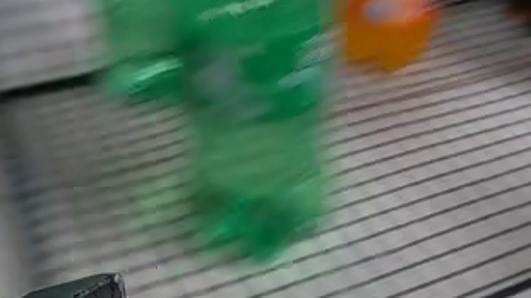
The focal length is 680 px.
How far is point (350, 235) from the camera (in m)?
0.29
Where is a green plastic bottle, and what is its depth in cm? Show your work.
Location: (261, 48)
Edge pixels: (190, 65), (328, 65)
Span in pixels = 328 − 190 = 138 px
Real span ≈ 4.7 cm
Distance = focal length × real span ÷ span in pixels = 680 × 4.7 ÷ 138 = 23.2 cm
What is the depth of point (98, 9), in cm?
31.9
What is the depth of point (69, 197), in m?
0.31
